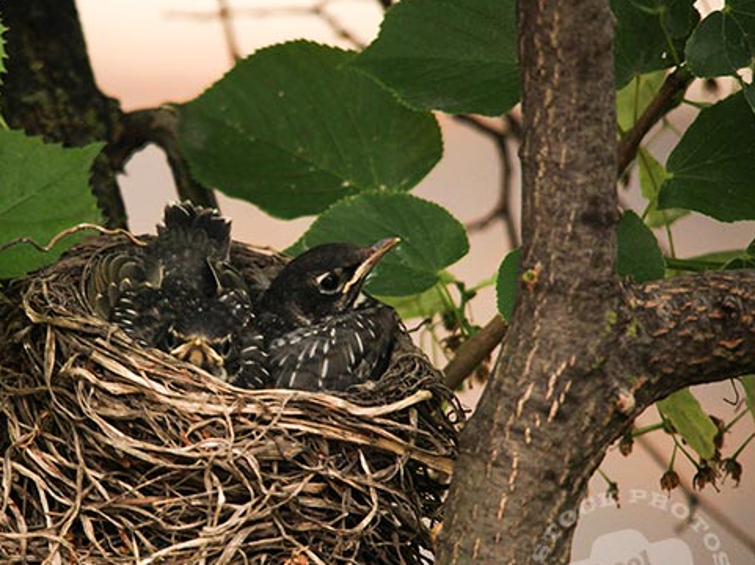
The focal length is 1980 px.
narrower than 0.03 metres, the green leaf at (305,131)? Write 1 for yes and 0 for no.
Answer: 0
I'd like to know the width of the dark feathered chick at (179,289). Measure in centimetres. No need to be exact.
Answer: Approximately 5 centimetres.
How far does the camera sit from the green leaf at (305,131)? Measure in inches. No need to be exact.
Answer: Around 26 inches.
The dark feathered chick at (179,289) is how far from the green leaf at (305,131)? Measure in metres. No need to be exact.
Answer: 0.07 metres or so.
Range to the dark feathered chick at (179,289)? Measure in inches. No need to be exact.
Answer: Looks like 26 inches.
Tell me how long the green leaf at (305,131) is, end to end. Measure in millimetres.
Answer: around 89 millimetres
